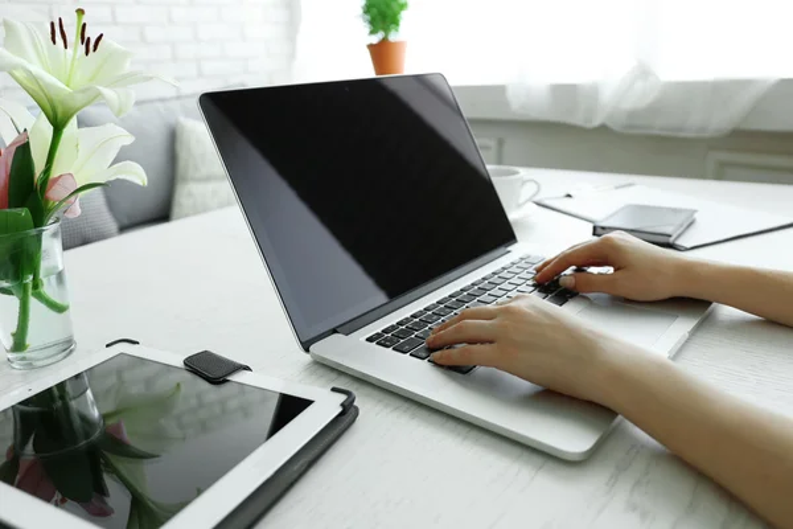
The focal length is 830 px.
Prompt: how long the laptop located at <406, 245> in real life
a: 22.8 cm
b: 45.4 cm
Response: b: 45.4 cm

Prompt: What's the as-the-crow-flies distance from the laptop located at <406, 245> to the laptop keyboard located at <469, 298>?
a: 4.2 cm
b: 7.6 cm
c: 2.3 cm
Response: b: 7.6 cm

